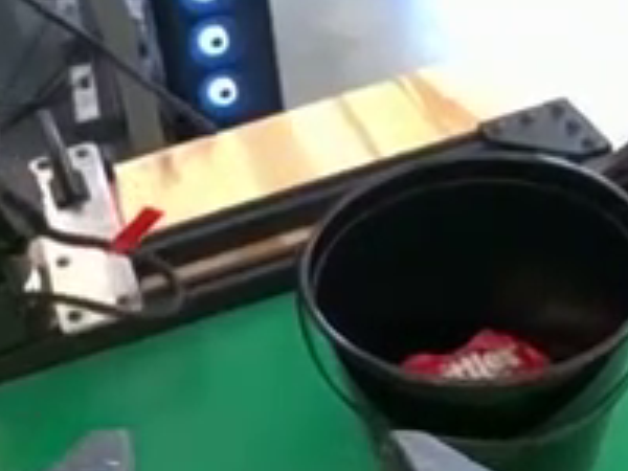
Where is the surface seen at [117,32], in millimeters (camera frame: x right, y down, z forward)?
(-327, -332, 1692)

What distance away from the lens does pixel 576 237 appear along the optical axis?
1.630 feet

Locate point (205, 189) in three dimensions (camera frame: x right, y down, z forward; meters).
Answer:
(-0.077, -0.031, 0.708)

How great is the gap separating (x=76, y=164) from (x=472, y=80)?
290 millimetres

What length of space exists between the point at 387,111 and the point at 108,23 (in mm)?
1036

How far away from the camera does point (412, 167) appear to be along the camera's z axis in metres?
0.498

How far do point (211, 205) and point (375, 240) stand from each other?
0.703ft

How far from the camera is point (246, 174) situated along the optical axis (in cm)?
71.4

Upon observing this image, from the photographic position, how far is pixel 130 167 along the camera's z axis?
74.5 centimetres

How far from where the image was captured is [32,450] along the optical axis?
545mm

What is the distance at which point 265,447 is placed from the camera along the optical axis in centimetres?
52.9

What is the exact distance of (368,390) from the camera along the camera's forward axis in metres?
0.423

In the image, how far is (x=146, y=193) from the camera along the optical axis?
2.346ft

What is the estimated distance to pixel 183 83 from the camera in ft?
7.084

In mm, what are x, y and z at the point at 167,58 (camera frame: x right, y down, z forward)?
(-306, -362, 2119)

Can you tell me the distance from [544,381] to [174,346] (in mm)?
263
